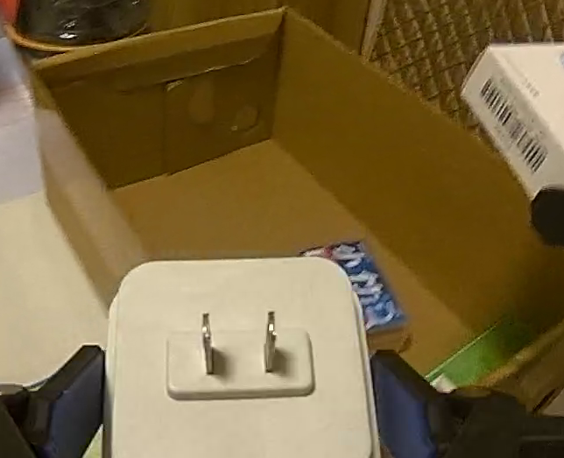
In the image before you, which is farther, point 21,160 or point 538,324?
point 21,160

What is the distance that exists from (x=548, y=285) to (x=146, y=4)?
0.414m

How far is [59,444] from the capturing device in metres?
0.102

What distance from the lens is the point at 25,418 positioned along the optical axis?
0.099 m

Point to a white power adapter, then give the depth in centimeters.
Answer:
(238, 391), 12.9 centimeters

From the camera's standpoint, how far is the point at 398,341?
16.57 inches

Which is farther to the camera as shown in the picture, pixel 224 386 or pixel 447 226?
pixel 447 226

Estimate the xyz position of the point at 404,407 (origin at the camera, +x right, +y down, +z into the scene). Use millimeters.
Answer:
(23, 34, 119)

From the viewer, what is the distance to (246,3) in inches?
35.85

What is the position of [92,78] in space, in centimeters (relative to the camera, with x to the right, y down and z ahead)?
(-13.4, -10.6, 43.9)

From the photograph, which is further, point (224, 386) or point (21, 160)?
point (21, 160)

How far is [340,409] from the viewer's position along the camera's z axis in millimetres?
129

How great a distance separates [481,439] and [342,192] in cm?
44.6

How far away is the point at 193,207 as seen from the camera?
1.701 ft

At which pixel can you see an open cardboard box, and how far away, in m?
(440,135), 0.416 m

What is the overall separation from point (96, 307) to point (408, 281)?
0.229 metres

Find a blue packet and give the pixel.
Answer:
(363, 292)

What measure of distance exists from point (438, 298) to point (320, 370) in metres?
0.354

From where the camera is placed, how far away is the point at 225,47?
494 mm

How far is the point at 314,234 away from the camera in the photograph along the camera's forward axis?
510 mm
